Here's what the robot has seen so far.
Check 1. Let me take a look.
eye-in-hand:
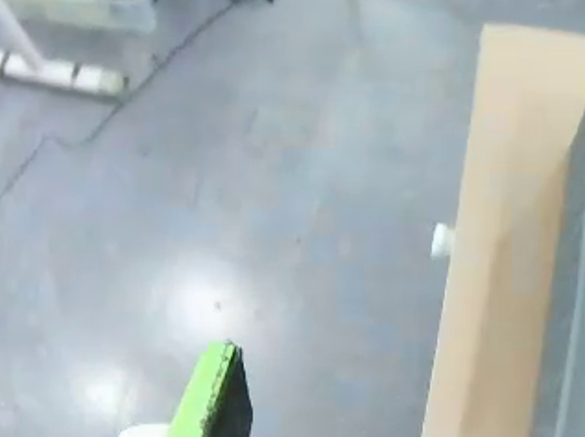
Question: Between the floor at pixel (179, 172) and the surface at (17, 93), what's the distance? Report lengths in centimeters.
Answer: 57 centimetres.

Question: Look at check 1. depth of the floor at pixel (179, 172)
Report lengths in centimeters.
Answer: 155 centimetres.

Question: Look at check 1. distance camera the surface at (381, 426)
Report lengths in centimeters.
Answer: 128 centimetres.

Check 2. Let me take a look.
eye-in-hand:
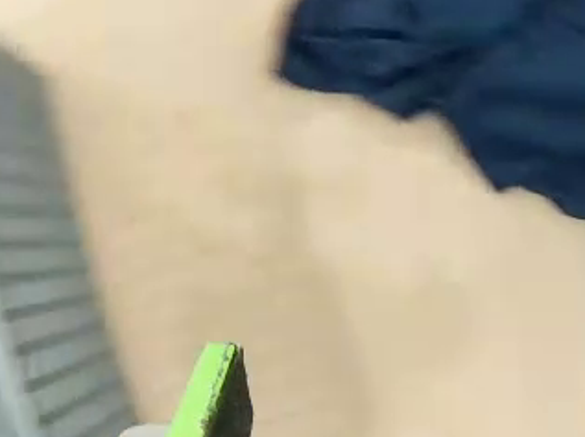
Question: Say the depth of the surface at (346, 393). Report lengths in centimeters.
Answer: 38 centimetres.

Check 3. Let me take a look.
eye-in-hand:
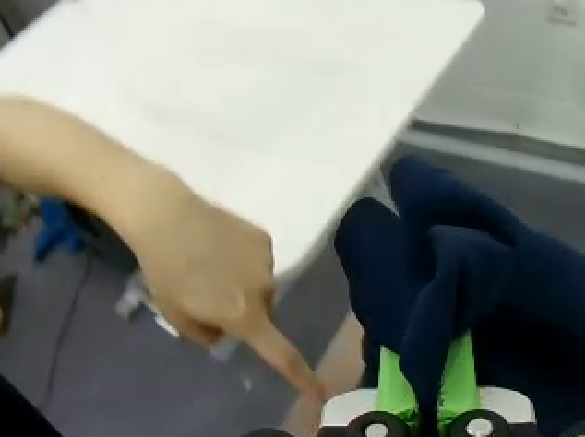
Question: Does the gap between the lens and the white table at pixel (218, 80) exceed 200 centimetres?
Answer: No.

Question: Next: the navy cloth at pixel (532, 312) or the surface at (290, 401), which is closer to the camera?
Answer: The navy cloth at pixel (532, 312).

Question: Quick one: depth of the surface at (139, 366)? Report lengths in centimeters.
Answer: 194 centimetres.

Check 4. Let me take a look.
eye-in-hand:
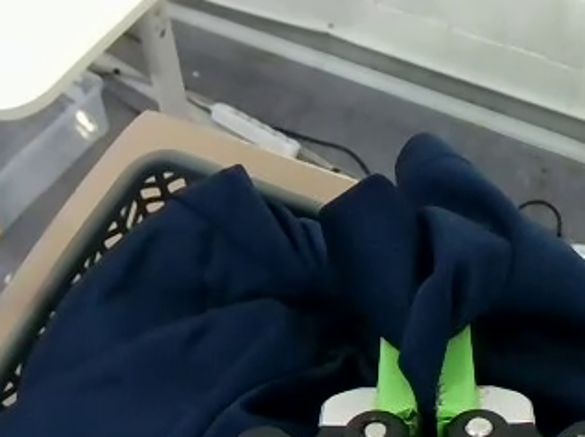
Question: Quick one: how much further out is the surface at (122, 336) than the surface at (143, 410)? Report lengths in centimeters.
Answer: 3 centimetres.

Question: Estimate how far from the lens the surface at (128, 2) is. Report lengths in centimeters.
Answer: 64 centimetres.

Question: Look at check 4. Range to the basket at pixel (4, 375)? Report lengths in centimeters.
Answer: 30 centimetres.

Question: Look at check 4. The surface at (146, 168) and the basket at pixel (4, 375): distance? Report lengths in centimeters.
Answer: 13 centimetres.

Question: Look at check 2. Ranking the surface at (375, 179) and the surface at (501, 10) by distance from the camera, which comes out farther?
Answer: The surface at (375, 179).

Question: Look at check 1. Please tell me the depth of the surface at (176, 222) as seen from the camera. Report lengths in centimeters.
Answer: 150 centimetres.

